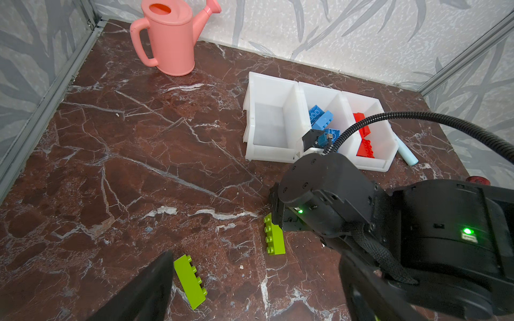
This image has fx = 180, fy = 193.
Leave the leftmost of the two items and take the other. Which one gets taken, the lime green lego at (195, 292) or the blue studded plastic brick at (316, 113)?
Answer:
the blue studded plastic brick
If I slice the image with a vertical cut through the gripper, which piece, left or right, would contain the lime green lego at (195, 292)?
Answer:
left
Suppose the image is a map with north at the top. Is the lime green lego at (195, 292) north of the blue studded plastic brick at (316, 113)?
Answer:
no
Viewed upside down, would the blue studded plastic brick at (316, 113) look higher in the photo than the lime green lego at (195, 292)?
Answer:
no
